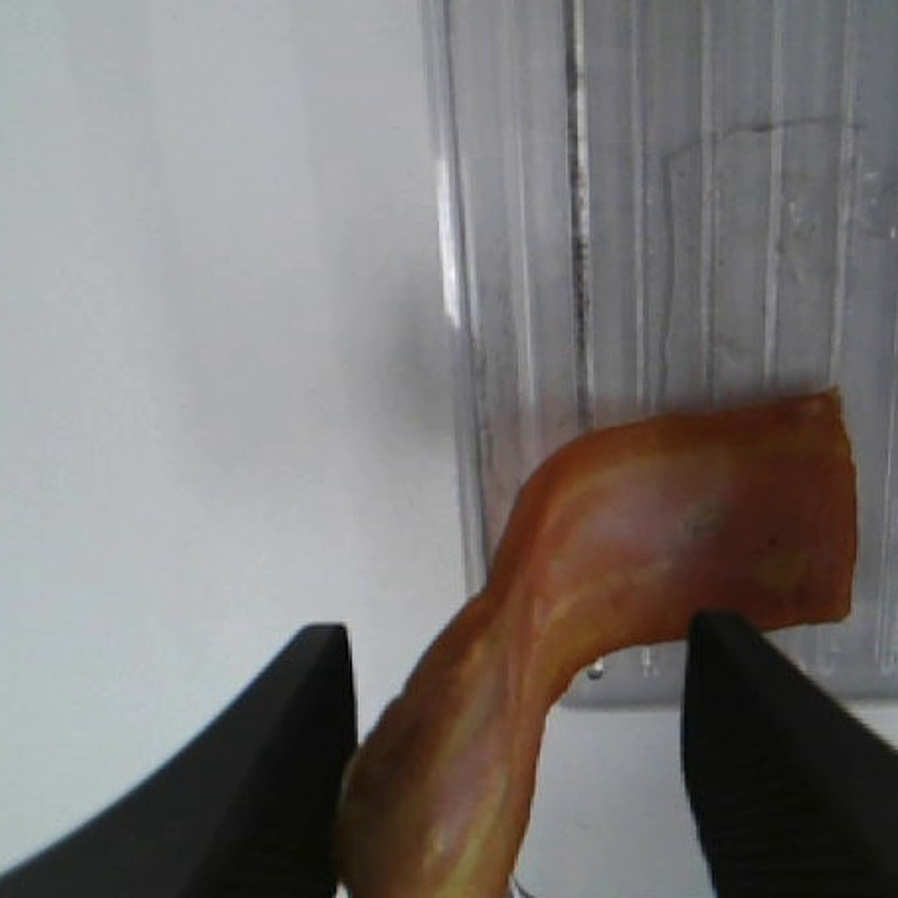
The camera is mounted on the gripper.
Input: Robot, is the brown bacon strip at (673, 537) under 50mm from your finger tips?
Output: nope
